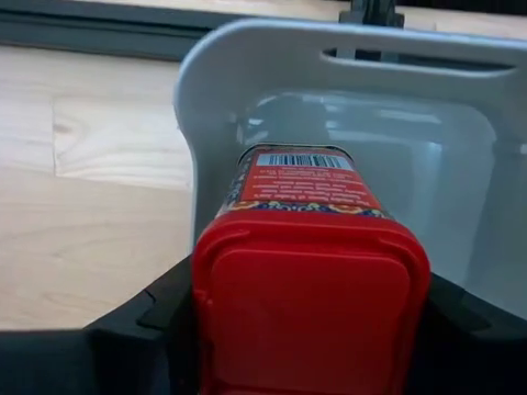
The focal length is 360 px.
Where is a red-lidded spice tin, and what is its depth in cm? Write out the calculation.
Position in the image: (312, 275)
Edges: (192, 269), (428, 269)
Apparent size = 428 − 192 = 236 px
Real size ≈ 4.4 cm
Depth = focal length × real size / apparent size = 360 × 4.4 / 236 = 6.7 cm
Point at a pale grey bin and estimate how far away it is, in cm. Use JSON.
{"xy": [522, 144], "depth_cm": 14.8}
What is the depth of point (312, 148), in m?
0.12
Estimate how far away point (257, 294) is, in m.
0.07
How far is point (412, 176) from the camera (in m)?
0.17
